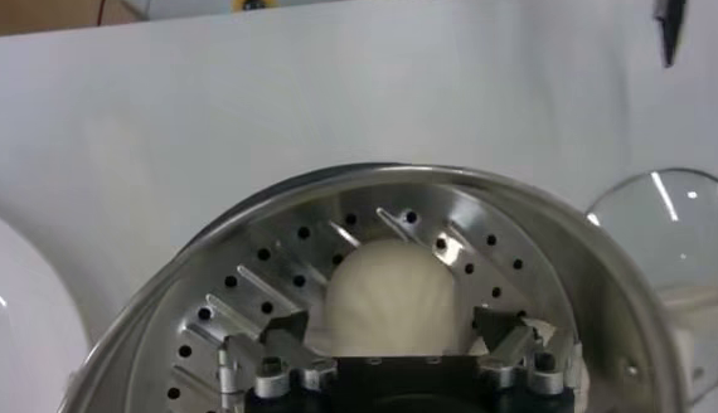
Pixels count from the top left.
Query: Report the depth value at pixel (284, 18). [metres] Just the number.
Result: 0.362
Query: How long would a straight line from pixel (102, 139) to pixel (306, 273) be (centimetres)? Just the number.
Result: 22.8
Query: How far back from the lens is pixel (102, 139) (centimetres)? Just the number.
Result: 34.4
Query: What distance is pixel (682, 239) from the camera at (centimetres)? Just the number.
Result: 44.3
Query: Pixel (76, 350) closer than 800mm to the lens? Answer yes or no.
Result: Yes.
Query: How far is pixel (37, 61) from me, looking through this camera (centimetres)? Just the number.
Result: 33.1
